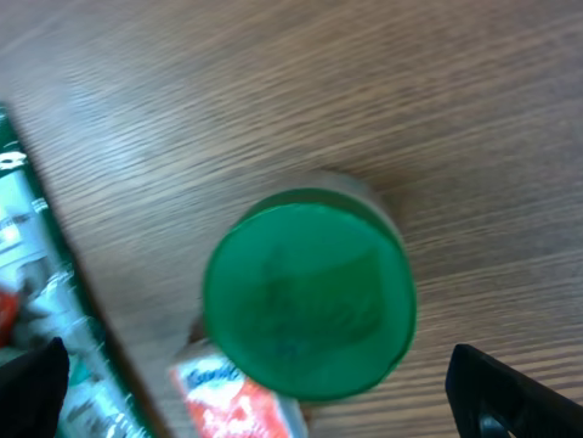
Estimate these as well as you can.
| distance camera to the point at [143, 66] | 19.4 cm. |
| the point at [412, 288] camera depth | 11.5 cm. |
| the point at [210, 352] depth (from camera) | 20.1 cm. |
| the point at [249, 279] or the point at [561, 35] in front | The point at [249, 279]. |
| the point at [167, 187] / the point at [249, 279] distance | 10.9 cm. |
